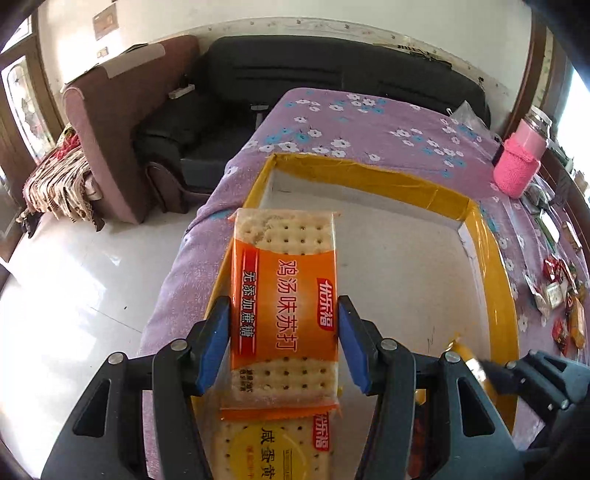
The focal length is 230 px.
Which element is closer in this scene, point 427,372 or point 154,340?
point 427,372

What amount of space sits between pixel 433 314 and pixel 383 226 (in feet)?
0.29

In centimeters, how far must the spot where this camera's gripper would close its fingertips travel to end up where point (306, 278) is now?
3.0

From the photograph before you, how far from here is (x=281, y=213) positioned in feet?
0.40

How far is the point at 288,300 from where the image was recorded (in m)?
0.10

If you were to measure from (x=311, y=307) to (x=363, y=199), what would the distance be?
0.14m

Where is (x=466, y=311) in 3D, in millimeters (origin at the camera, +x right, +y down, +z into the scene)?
(161, 61, 146)

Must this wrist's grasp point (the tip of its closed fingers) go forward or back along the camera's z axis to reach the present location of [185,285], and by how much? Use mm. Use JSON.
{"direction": "forward", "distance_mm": 27}

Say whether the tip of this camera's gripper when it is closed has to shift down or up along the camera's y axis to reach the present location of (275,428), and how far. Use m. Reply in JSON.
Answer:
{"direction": "down", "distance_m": 0.063}

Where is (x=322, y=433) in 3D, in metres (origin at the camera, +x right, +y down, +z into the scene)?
(0.021, 0.102, 0.088)

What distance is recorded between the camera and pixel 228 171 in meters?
0.24

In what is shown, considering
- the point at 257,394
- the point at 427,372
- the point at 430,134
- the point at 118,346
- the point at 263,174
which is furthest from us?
the point at 118,346

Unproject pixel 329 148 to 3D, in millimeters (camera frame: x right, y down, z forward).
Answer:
(58, -120, 273)

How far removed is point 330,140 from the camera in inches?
11.23

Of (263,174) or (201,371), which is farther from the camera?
(263,174)

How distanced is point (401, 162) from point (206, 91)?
1301mm

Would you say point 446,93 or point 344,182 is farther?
point 446,93

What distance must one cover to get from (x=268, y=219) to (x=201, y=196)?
3.405 feet

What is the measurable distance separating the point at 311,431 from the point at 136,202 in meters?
1.28

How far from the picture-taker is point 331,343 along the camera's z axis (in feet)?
0.32

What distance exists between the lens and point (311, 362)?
9.4 cm

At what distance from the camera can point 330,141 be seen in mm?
284

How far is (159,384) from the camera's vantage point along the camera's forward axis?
0.172 ft

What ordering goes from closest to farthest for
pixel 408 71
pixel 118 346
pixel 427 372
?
1. pixel 427 372
2. pixel 118 346
3. pixel 408 71

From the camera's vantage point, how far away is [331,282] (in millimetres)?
109

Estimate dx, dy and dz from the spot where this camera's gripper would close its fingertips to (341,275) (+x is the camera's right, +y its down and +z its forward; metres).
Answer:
(0.043, -0.010, 0.034)

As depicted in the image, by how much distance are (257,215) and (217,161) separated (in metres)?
0.86
